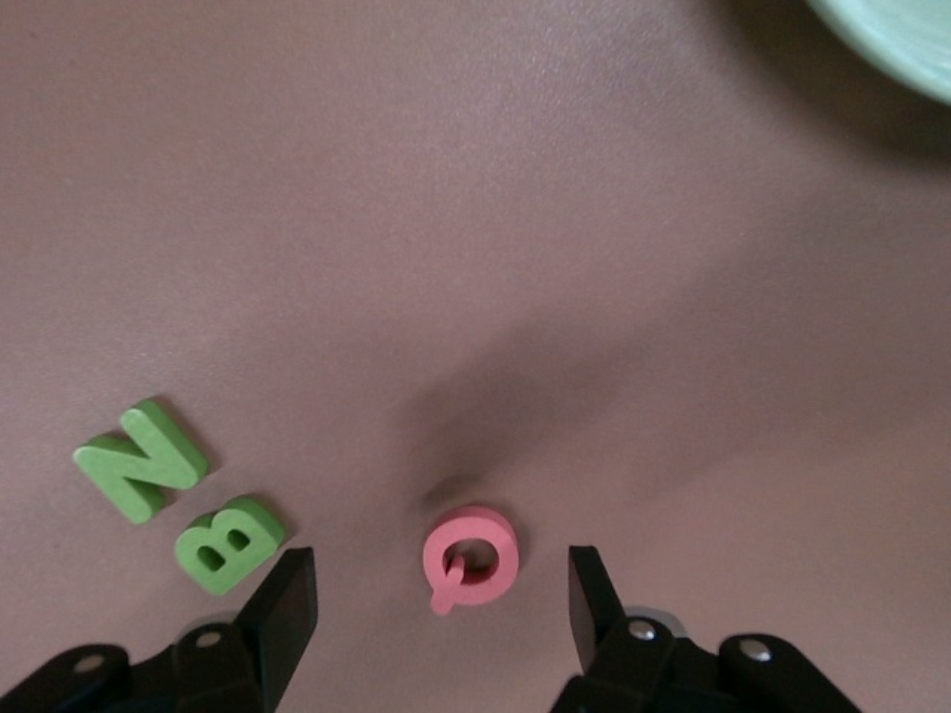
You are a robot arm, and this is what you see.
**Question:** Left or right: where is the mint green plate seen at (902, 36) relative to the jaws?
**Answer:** right

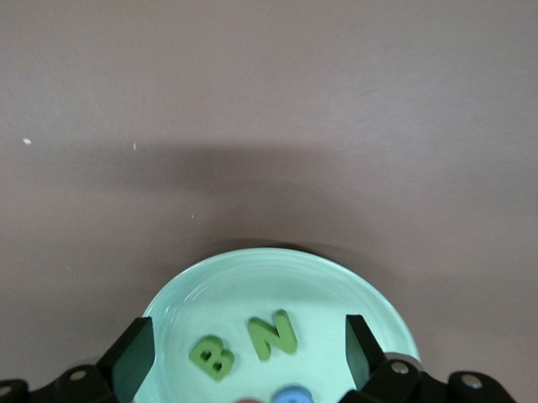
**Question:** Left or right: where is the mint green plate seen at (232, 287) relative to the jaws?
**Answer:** left

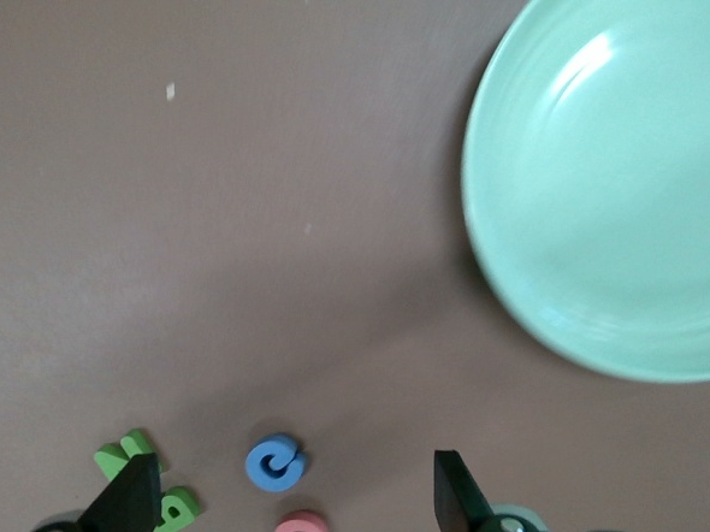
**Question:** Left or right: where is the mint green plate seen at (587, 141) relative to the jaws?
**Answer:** right

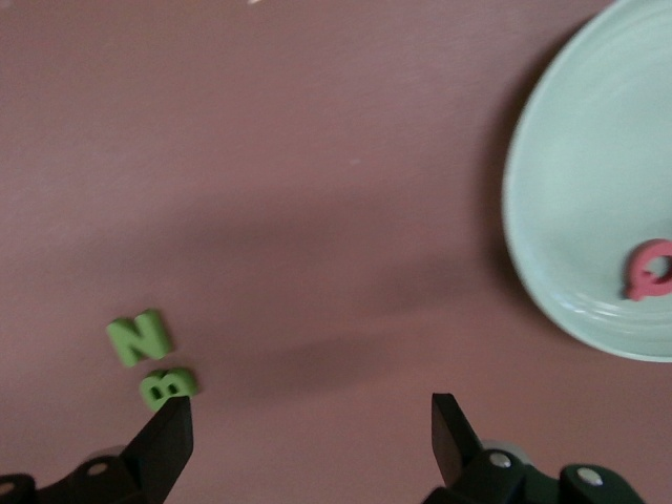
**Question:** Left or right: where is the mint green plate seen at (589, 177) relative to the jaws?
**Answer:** right

